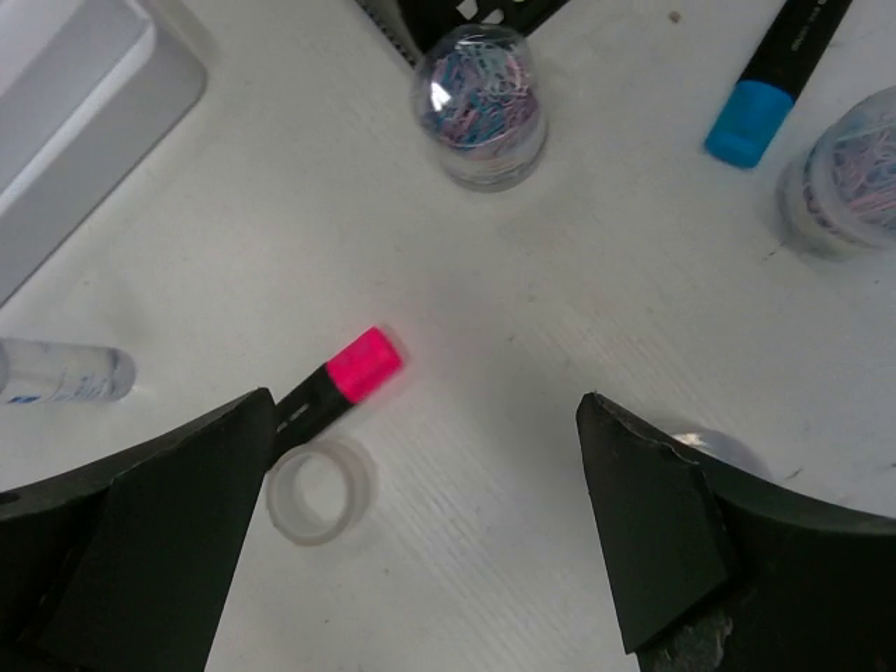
Query: To centre the small bottle at pixel (x=38, y=371) by extending the frame, which side should I extend, left or right?
Result: left
Query: If the gripper were directly over the pink cap at pixel (x=368, y=363) but should be over the small bottle at pixel (x=38, y=371), which way should it shift to correct the error, right or left?
Result: left
